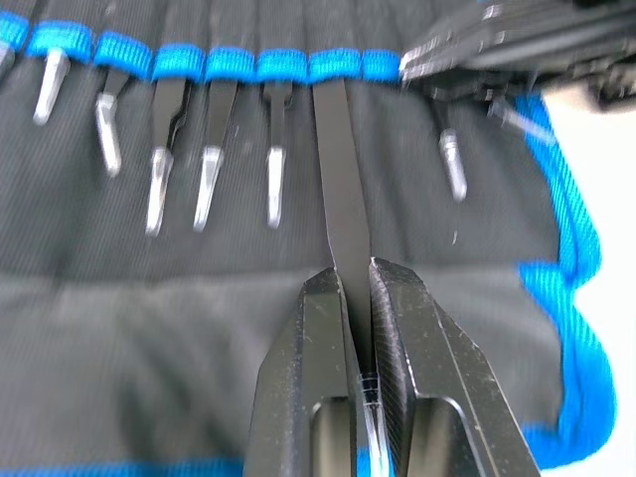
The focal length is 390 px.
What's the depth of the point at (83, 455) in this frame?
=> About 7.8 centimeters.
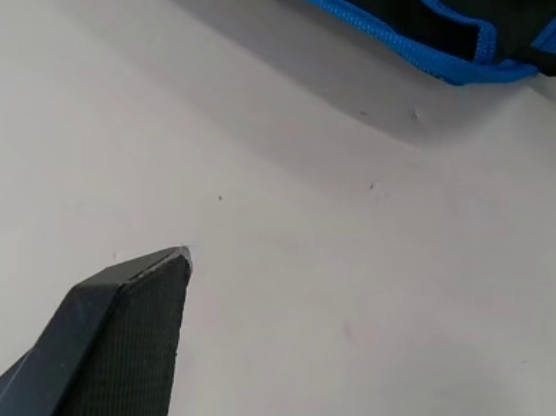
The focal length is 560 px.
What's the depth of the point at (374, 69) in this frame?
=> About 19.5 centimeters.
